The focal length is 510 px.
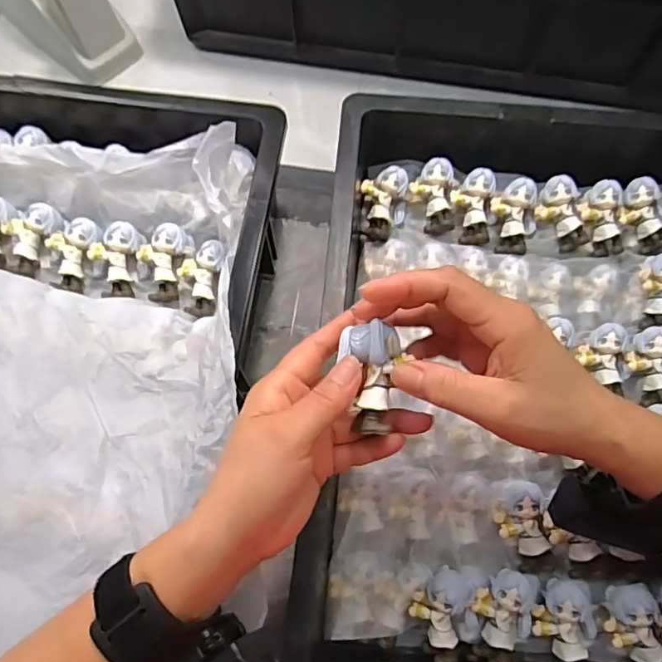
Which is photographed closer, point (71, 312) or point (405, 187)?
point (71, 312)

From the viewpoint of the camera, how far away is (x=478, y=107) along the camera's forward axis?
0.424 m

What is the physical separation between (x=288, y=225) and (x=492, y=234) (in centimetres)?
18.3

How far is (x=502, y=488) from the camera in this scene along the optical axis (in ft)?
1.186

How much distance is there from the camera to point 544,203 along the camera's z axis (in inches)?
17.54

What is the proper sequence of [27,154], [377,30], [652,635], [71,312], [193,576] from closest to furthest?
[193,576] → [652,635] → [71,312] → [27,154] → [377,30]

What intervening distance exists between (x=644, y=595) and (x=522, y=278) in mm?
254

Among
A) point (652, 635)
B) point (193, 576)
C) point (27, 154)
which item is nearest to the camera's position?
point (193, 576)

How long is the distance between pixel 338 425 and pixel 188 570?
105mm

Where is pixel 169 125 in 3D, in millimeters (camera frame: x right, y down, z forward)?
(-139, -173, 484)

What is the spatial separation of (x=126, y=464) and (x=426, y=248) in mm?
291

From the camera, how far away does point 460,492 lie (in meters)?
0.368

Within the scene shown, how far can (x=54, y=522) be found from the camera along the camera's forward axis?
0.332m

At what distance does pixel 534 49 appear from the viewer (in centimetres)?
49.9

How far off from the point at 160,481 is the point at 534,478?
269mm

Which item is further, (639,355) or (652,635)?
(639,355)

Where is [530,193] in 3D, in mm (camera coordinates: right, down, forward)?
(168, -111, 440)

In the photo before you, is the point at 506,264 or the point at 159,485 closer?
the point at 159,485

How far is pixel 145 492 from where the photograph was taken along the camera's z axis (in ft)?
1.099

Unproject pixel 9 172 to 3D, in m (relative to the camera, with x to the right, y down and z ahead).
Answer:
(-0.253, -0.121, 0.445)

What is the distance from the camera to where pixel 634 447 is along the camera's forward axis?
242mm

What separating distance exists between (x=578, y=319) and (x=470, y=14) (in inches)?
11.26

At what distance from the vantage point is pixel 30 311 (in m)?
0.394
